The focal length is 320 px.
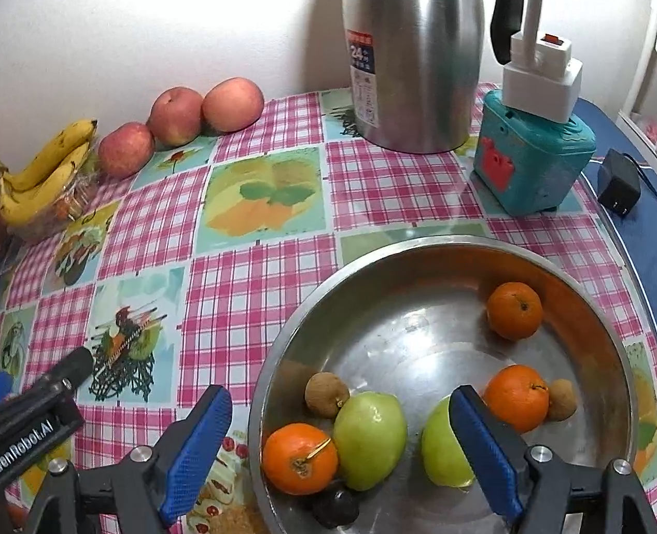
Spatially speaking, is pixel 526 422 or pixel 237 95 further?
pixel 237 95

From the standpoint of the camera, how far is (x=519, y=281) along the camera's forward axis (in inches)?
7.22

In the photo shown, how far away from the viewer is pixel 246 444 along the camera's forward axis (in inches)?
6.82

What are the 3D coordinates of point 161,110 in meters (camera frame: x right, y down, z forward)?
(-0.209, -0.203, 0.326)

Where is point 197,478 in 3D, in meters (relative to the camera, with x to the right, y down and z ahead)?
(-0.040, 0.061, 0.073)

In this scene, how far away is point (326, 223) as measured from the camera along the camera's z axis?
0.253 m

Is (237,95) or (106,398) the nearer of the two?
(106,398)

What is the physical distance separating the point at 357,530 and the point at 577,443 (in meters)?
0.152

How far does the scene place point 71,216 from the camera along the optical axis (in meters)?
0.331

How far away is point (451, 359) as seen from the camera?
7.25 inches

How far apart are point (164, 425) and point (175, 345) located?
0.061 m

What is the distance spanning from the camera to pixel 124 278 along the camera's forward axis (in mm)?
261

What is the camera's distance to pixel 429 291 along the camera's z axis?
202mm

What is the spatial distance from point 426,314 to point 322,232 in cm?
10.2

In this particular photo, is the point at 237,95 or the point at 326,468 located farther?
the point at 237,95

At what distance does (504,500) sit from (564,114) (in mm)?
218

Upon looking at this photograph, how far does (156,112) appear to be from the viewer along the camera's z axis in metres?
0.328
